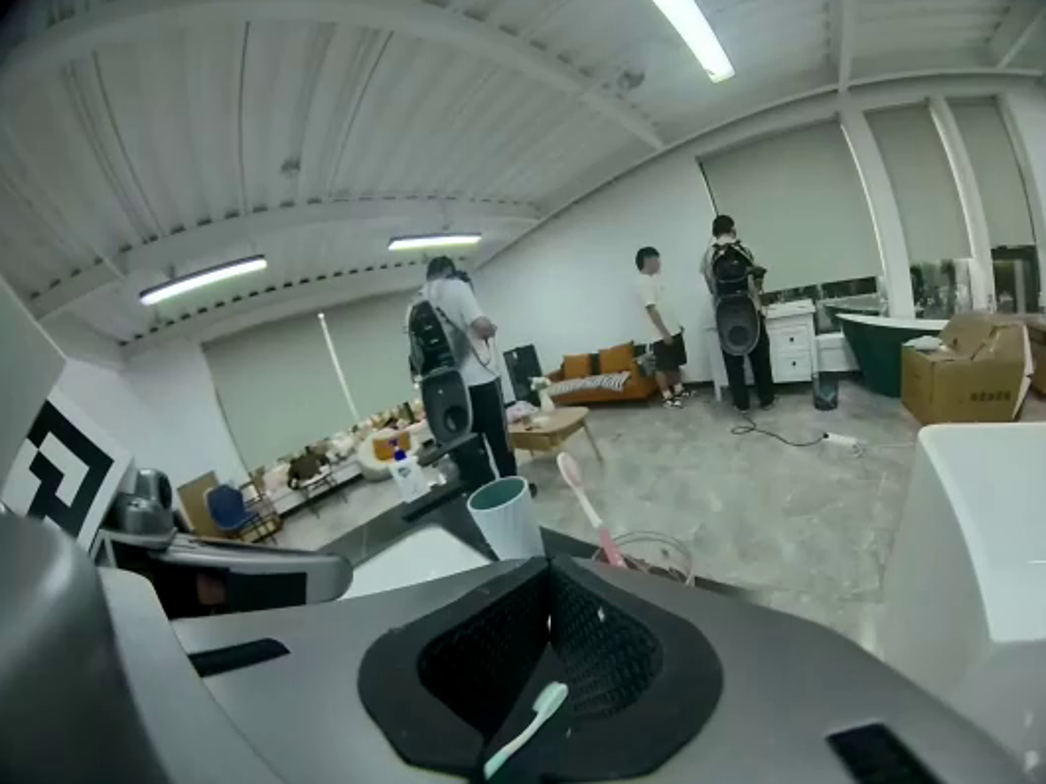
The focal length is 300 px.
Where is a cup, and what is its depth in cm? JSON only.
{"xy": [504, 510], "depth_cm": 33.0}
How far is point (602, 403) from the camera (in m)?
3.855
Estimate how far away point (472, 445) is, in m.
0.440
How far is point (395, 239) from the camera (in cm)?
263.5
